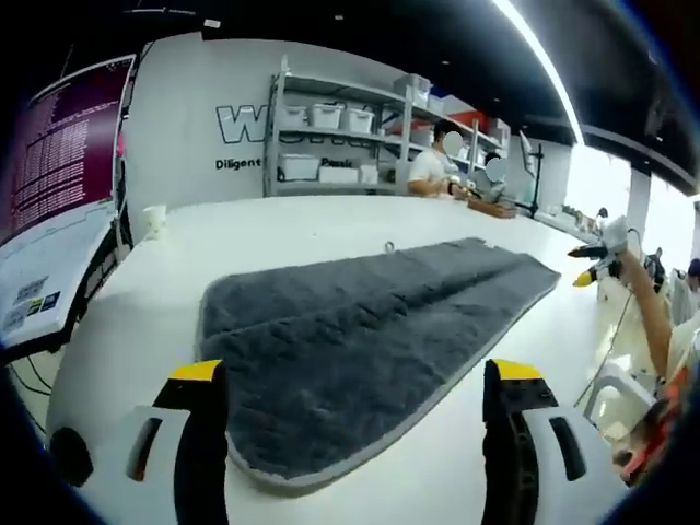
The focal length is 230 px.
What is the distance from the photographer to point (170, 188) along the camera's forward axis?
1.816 meters

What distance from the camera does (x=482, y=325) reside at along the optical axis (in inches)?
10.46

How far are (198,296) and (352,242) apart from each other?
0.343 meters

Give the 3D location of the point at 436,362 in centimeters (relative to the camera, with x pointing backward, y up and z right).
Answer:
(-20.8, -10.1, 8.3)

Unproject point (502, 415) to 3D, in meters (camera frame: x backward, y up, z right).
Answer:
(-0.062, -0.060, 0.058)

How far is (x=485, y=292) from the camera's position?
34.6 cm

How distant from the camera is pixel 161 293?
262 mm

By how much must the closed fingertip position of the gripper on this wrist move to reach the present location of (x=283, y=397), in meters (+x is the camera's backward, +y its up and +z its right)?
(-0.034, -0.058, -0.055)

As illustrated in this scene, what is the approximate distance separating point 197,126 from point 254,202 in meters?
1.942

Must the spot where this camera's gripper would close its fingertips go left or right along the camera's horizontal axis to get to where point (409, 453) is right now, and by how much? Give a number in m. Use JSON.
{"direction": "right", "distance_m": 0.043}

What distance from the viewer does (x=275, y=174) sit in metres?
1.988

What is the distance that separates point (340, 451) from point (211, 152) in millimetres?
2771

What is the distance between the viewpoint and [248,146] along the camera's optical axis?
86.22 inches

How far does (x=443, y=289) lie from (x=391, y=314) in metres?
0.110

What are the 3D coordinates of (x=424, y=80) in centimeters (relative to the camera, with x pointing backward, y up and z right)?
(-228.0, 242.6, 93.3)

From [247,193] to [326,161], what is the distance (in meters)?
1.066

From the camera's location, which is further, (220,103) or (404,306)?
(220,103)

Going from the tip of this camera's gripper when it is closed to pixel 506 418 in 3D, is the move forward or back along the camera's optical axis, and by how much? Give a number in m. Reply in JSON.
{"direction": "back", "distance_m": 0.065}

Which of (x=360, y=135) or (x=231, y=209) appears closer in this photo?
(x=231, y=209)

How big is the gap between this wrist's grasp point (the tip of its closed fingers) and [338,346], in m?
0.102

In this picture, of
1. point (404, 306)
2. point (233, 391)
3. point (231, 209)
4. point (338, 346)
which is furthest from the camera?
point (231, 209)

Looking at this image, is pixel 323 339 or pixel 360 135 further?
pixel 360 135

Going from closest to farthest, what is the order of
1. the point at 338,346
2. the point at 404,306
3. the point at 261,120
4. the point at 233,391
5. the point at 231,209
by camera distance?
1. the point at 233,391
2. the point at 338,346
3. the point at 404,306
4. the point at 231,209
5. the point at 261,120

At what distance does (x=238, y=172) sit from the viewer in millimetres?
2258

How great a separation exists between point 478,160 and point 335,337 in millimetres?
4268

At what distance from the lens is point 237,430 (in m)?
0.121

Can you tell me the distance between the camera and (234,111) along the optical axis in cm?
191.5
